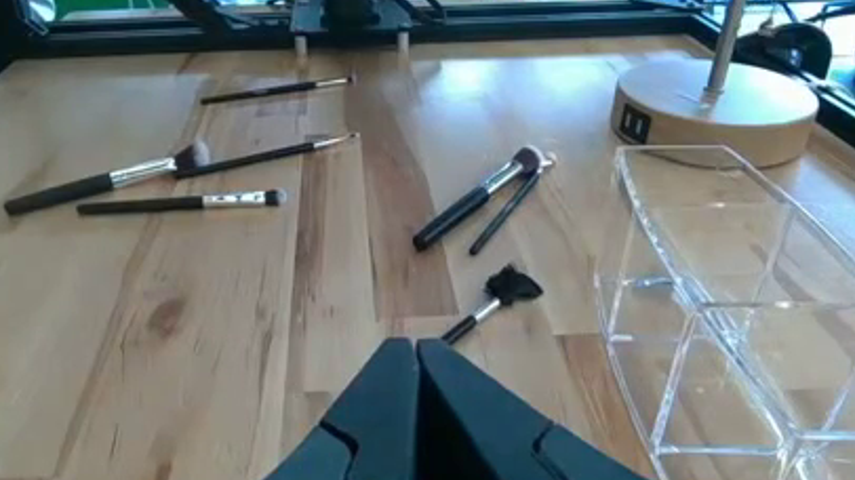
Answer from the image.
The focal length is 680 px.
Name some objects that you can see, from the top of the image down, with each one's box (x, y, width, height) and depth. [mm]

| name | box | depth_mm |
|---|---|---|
| black makeup brush | [4, 139, 207, 76] | 492 |
| black makeup brush | [442, 265, 101, 80] | 364 |

